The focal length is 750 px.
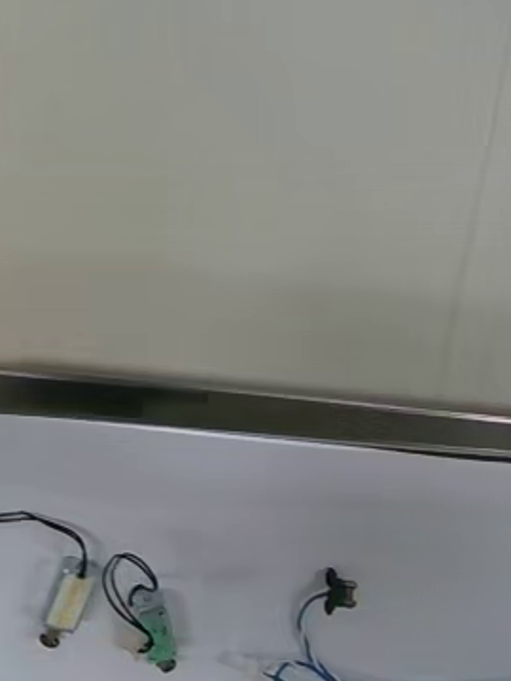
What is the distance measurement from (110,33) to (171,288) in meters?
0.07

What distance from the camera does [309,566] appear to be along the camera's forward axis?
0.833ft

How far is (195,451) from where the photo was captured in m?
0.23

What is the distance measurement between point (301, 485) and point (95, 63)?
144 millimetres

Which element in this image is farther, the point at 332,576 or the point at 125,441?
the point at 332,576

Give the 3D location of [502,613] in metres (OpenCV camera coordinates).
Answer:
(0.092, 0.102, 0.276)

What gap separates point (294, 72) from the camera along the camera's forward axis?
22.2 cm

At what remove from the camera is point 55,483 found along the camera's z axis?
226 mm

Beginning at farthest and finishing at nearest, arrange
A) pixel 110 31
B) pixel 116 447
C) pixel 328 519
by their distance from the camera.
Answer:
pixel 328 519 > pixel 116 447 > pixel 110 31

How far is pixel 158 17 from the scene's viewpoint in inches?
8.27

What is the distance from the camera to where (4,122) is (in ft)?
0.68

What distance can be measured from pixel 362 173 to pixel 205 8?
2.62 inches

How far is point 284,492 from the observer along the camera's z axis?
0.24 m

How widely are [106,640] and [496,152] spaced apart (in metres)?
0.20

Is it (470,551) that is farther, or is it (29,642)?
(470,551)

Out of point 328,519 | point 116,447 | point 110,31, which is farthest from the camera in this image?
point 328,519

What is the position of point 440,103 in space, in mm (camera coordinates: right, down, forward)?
(56, -73, 234)

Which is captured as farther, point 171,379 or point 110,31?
point 171,379

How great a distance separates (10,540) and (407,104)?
0.18m

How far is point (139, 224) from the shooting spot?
220 millimetres

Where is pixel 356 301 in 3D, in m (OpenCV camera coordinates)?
(0.032, -0.012, 0.241)

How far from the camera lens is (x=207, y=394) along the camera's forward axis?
20.5 centimetres

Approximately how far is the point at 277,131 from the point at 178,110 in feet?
0.10
